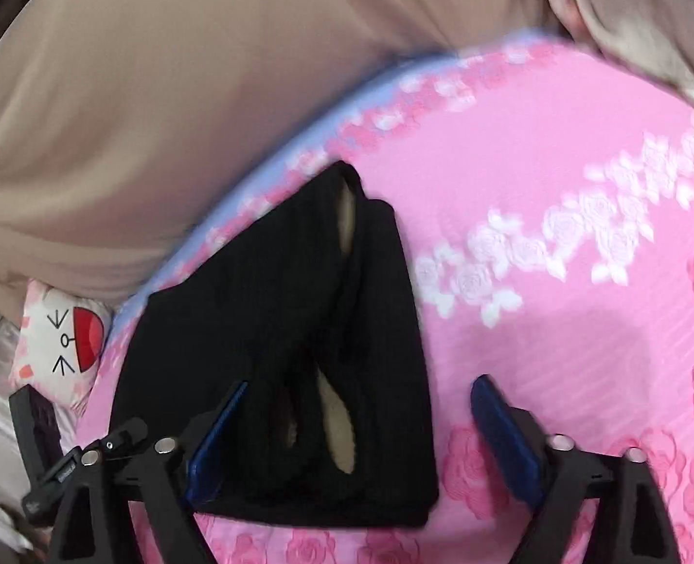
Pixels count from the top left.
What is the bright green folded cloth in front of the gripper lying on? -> The cloth is black, not green; it's on a pink floral cover.
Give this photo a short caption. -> Dark folded cloth on a floral bedspread
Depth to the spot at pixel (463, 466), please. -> 9.0 centimetres
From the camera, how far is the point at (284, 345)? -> 14.3 centimetres
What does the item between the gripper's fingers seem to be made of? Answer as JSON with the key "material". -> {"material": "fabric"}
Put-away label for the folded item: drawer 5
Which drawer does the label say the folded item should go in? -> Drawer 5
